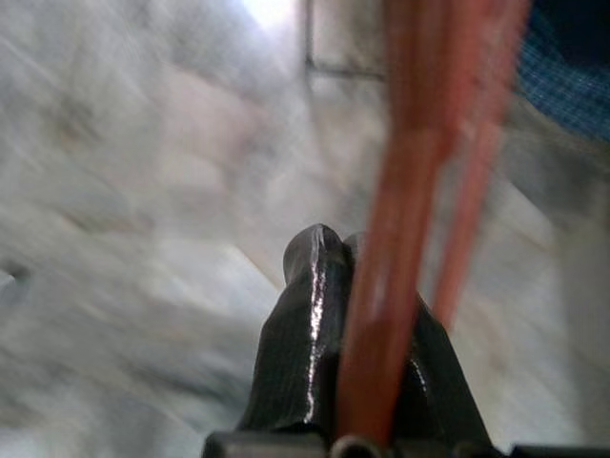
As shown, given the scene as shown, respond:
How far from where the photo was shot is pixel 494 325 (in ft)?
2.59

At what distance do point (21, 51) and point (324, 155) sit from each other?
37.06 inches

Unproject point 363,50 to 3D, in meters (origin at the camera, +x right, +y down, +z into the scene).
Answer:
(0.164, -0.482, 1.062)

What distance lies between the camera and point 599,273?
0.81 metres

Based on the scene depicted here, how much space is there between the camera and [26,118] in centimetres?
99.4

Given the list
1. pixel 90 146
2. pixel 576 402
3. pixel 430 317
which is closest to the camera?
pixel 430 317

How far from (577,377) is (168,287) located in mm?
847

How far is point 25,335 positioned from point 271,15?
1.03 meters

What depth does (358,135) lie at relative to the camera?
3.053 feet

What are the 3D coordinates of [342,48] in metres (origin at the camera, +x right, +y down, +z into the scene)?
(0.107, -0.490, 1.069)

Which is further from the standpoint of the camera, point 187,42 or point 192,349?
point 187,42

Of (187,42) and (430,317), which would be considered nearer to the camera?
(430,317)

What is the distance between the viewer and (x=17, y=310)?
2.680ft

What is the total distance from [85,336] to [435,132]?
0.87 metres

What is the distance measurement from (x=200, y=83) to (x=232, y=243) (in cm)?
47.4

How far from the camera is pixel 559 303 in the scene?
2.621 feet

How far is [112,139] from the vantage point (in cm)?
95.2

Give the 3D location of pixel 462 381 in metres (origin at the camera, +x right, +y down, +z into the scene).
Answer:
(0.031, 0.030, 0.076)

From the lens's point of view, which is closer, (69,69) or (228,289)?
(228,289)

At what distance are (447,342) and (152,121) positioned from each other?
3.339ft

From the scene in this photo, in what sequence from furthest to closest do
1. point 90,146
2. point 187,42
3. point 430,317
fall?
point 187,42
point 90,146
point 430,317

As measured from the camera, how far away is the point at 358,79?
101.0 cm

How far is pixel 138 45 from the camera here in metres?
1.10
